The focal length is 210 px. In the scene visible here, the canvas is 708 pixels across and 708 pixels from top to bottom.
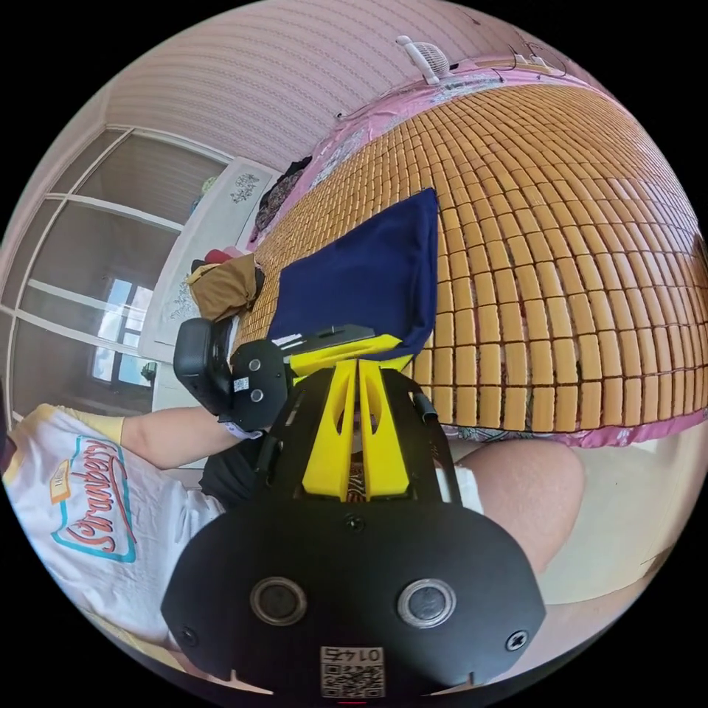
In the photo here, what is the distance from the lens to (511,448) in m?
0.156

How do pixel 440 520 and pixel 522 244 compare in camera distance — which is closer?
pixel 440 520

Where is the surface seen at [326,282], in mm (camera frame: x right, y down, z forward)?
(-62, -157, 396)

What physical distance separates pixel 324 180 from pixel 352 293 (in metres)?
0.736

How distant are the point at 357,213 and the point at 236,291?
623 millimetres

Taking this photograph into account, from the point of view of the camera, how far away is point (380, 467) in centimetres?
6.3

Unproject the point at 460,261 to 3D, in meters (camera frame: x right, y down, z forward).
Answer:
(0.132, -0.127, 0.227)

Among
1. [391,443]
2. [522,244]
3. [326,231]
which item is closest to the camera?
[391,443]

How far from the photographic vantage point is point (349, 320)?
32.4cm

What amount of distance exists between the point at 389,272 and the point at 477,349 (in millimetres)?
165

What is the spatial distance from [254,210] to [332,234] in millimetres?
1536

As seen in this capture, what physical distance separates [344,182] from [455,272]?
565 mm

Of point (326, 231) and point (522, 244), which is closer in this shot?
point (522, 244)

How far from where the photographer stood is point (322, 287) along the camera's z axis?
0.402 meters

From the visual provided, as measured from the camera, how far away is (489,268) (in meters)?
0.200

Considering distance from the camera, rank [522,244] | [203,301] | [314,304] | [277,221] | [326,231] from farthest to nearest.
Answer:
[277,221] → [203,301] → [326,231] → [314,304] → [522,244]

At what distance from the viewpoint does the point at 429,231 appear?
0.252m

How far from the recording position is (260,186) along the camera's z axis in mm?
1367

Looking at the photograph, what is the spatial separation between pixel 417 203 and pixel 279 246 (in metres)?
0.689

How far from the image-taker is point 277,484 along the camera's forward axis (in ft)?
0.186

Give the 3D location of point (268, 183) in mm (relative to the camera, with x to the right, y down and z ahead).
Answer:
(-830, -1659, 1403)

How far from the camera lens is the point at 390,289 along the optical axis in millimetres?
279

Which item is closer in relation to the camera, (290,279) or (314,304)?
(314,304)
